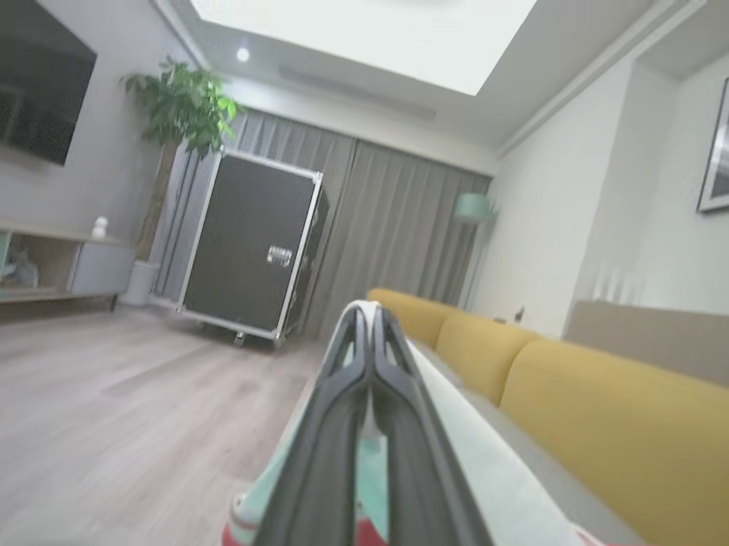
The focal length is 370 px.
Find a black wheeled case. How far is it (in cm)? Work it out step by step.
Position in the image: (253, 251)
Edges: (233, 330), (278, 161)
Size in the image = sqrt((278 - 233)^2 + (330 - 161)^2) = 175 px
True size ≈ 118.2 cm
Depth = focal length * true size / size in the image = 370 * 118.2 / 175 = 249.9 cm
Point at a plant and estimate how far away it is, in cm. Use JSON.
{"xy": [184, 105], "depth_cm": 270.9}
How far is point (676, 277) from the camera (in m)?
1.58
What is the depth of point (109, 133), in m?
2.52
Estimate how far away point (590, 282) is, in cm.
183.8
